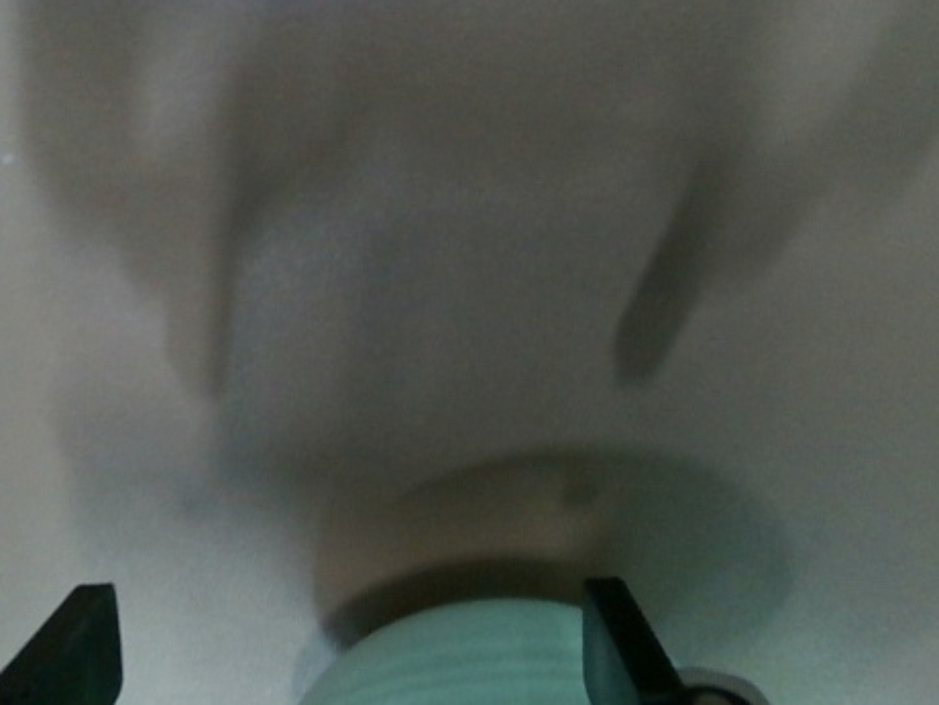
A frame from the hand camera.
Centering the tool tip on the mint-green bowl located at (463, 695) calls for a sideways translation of 23 mm to the right.
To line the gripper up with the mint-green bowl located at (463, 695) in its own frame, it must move 25 mm down.
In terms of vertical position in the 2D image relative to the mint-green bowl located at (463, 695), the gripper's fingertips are further up.
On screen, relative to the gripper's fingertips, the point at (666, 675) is lower.
